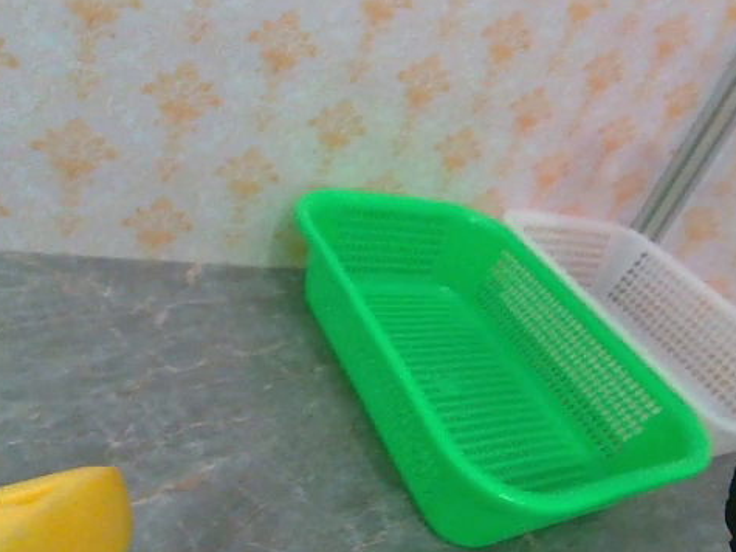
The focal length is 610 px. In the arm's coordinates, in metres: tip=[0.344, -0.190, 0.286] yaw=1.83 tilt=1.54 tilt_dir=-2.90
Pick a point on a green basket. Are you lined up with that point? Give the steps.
Green basket: pixel (580, 493)
Spot straight below the gripper: below the picture
Gap right in the picture ≈ 0.172 m
Gap up in the picture ≈ 0.200 m
Picture right, in the arm's axes = (cos(yaw), sin(yaw)) = (cos(1.83), sin(1.83)) = (-0.256, 0.967)
Picture up, in the arm's axes = (-sin(yaw), cos(yaw)) = (-0.967, -0.256)
Move = gap right * picture right + gap up * picture up = 0.172 * (-0.256, 0.967) + 0.200 * (-0.967, -0.256) = (-0.237, 0.115) m
Target = tip + move = (0.344, -0.190) + (-0.237, 0.115) = (0.107, -0.075) m
Distance to move = sqrt((-0.237)^2 + 0.115^2) = 0.263 m
Lined up (within 0.02 m)? 0.263 >= 0.02, so no
